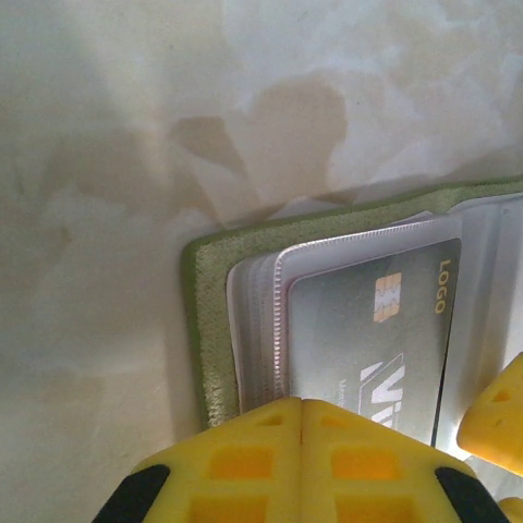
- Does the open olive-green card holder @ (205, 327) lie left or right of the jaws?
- left
